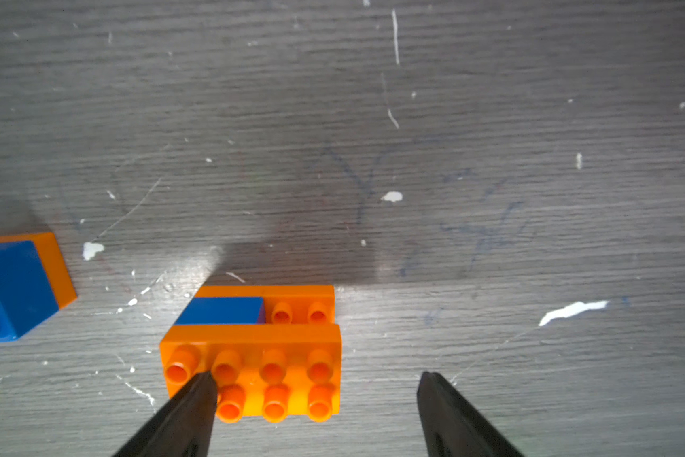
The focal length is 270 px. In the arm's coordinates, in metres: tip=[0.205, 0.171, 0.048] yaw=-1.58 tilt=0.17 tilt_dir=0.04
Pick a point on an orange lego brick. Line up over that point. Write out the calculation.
Orange lego brick: at (300, 305)
Spot straight below the gripper: (327, 384)
Gap right in the picture ≈ -0.012 m
Gap up in the picture ≈ 0.016 m
Picture right, in the arm's axes = (cos(yaw), sin(yaw)) = (cos(-1.58), sin(-1.58)) = (-0.009, -1.000)
Picture up, in the arm's axes = (-sin(yaw), cos(yaw)) = (1.000, -0.009)
Move = gap right · picture right + gap up · picture up = -0.012 · (-0.009, -1.000) + 0.016 · (1.000, -0.009) = (0.016, 0.012) m
New position = tip + move = (0.205, 0.171) + (0.016, 0.012) = (0.221, 0.183) m
Length of the move = √(0.016² + 0.012²) = 0.02000 m
Lined up to begin with (within 0.02 m)? 0.02000 ≥ 0.02, so no
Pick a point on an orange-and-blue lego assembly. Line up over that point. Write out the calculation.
Orange-and-blue lego assembly: at (261, 335)
Spot straight below the gripper: (327, 384)
Gap right in the picture ≈ -0.022 m
Gap up in the picture ≈ 0.018 m
Picture right, in the arm's axes = (cos(yaw), sin(yaw)) = (cos(-1.58), sin(-1.58)) = (-0.009, -1.000)
Picture up, in the arm's axes = (-sin(yaw), cos(yaw)) = (1.000, -0.009)
Move = gap right · picture right + gap up · picture up = -0.022 · (-0.009, -1.000) + 0.018 · (1.000, -0.009) = (0.018, 0.022) m
New position = tip + move = (0.205, 0.171) + (0.018, 0.022) = (0.223, 0.193) m
Length of the move = √(0.018² + 0.022²) = 0.028 m
Lined up to begin with (within 0.02 m)? 0.028 ≥ 0.02, so no
